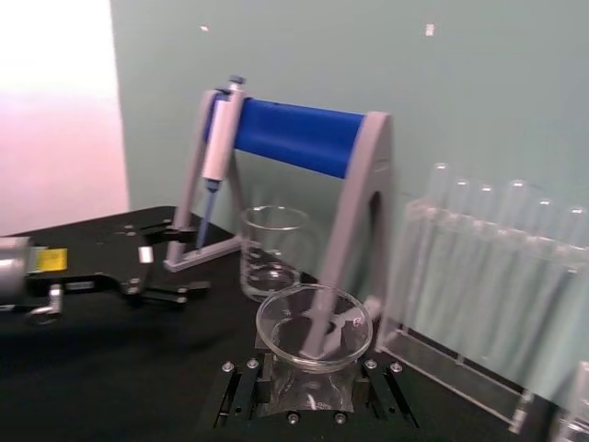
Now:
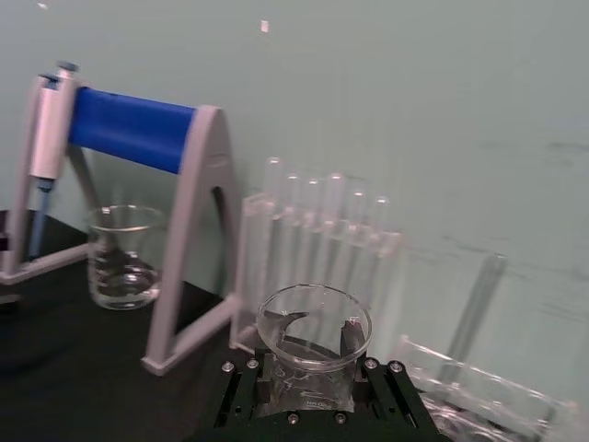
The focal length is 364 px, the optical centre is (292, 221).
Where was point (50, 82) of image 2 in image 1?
[222, 94]
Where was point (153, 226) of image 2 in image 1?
[301, 227]
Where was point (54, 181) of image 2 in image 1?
[220, 183]
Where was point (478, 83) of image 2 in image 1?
out of view
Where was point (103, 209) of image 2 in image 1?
[254, 209]
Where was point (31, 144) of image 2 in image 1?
[201, 149]
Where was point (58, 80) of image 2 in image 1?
[230, 92]
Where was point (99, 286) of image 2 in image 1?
[249, 279]
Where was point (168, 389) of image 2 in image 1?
hidden
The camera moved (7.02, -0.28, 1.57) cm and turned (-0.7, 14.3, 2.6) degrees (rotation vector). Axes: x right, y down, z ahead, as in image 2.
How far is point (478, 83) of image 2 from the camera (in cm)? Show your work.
Match in image 1: out of view, so can't triangulate
Depth ≈ 30.8 cm
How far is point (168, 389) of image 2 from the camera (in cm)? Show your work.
Match in image 1: hidden, so can't triangulate
Depth ≈ 36.5 cm
